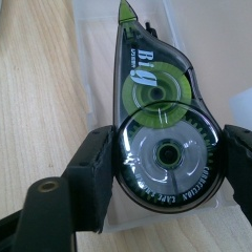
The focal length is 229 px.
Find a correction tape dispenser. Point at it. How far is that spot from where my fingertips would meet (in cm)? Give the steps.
Where the fingertips would meet: pixel (166, 139), depth ≈ 11.2 cm
Correction tape dispenser: pixel (163, 130), depth ≈ 8.8 cm
Ahead = object depth − fingertip depth = 8.8 − 11.2 = -2.4 cm
Right of the fingertips ≈ -0.3 cm
Down from the fingertips ≈ -0.5 cm
Distance = √(ahead² + right² + down²) = √((-2.4)² + (-0.3)² + (-0.5)²) = 2.5 cm
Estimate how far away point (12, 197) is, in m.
0.146
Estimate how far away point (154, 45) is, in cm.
9.7
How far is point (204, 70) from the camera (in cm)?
19.2
